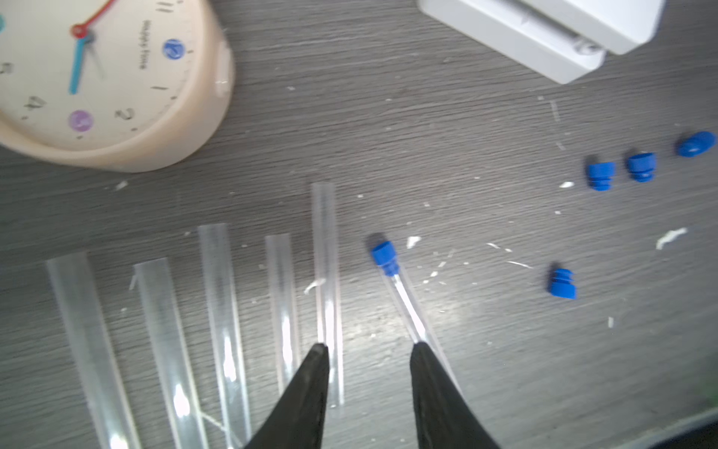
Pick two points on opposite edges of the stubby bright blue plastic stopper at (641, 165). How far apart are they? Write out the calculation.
Real span ≈ 2.3 cm
Edges: (640, 154), (643, 182)
Span in the image = sqrt((643 - 640)^2 + (182 - 154)^2) = 28 px
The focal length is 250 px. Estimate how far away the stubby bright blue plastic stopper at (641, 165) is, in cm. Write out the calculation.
Depth = focal length * real span / span in the image = 250 * 2.3 / 28 = 20.5 cm
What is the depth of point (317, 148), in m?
0.17
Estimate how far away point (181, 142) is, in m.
0.14
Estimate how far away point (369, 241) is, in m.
0.18
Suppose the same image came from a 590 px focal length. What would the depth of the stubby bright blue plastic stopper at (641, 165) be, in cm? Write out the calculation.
Depth = focal length * real span / span in the image = 590 * 2.3 / 28 = 48.5 cm
